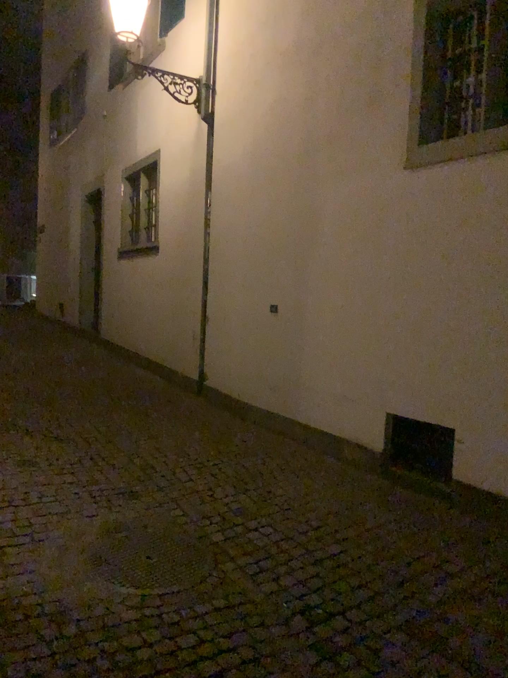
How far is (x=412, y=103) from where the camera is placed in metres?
4.25

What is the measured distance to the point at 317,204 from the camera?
4980mm

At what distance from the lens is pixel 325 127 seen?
488 centimetres

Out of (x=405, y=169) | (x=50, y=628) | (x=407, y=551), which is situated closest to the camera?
(x=50, y=628)

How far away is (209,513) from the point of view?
3.73m

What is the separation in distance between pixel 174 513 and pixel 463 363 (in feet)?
7.13

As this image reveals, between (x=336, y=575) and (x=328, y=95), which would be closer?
(x=336, y=575)

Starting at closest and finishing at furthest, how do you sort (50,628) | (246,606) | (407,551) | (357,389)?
(50,628) → (246,606) → (407,551) → (357,389)

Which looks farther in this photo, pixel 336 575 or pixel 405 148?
pixel 405 148

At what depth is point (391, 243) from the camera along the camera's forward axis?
4.32 metres

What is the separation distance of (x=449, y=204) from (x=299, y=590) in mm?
2683

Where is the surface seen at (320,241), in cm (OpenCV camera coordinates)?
(59, -80, 497)

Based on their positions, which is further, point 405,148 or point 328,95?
point 328,95

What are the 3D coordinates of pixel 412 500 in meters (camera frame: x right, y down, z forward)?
(1.10, 1.16, 3.87)

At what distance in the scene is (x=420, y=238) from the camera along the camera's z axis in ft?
13.5

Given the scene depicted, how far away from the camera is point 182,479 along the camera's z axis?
4.29m

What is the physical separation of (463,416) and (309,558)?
145cm

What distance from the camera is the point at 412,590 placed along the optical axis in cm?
284

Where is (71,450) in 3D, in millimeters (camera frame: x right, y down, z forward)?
(-1515, 989, 4695)

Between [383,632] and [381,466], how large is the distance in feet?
6.44

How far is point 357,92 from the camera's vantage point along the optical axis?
4.60 meters

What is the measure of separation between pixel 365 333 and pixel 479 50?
2.14 metres

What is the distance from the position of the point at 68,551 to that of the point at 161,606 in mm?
734
